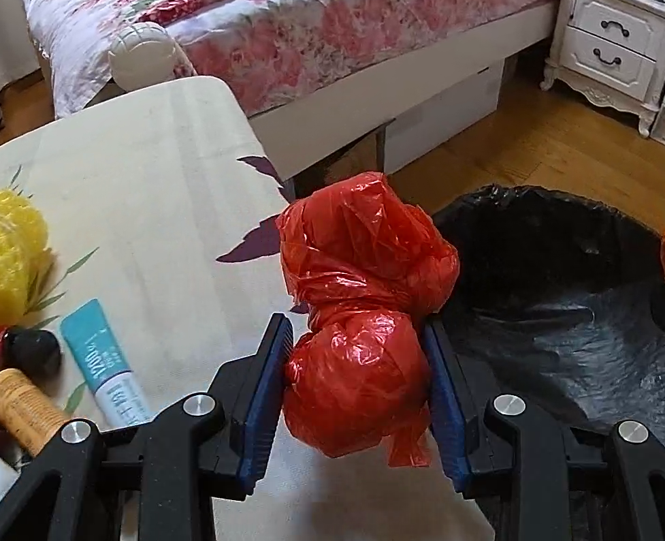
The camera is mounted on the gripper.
**Question:** How far away from the viewer does the red plastic bag seen at [363, 308] sit (metres)? Round it.
**Answer:** Approx. 0.11 meters.

**Question:** The red plastic bag seen at [363, 308] and the blue-and-white tube seen at [105, 362]: distance (metres)? Round it.
**Answer:** Approx. 0.11 meters.

**Question:** What's the camera depth reading for the surface at [554, 105] (metres)? Round it.
**Answer:** Approx. 1.45 meters.

**Question:** Of the surface at [573, 337] and the surface at [503, 22], which has the smaller depth?
**Answer:** The surface at [573, 337].

**Question:** Depth comparison between the desk seen at [138, 165] and the blue-and-white tube seen at [105, 362]: which is farther?
**Answer:** The desk.

**Question:** For this photo, is the surface at [566, 435] or the surface at [313, 210] closer to the camera?
**Answer:** The surface at [566, 435].

**Question:** Which is farther from the spot the photo was taken from, the surface at [384, 39] or the surface at [538, 377]?
**Answer:** The surface at [384, 39].

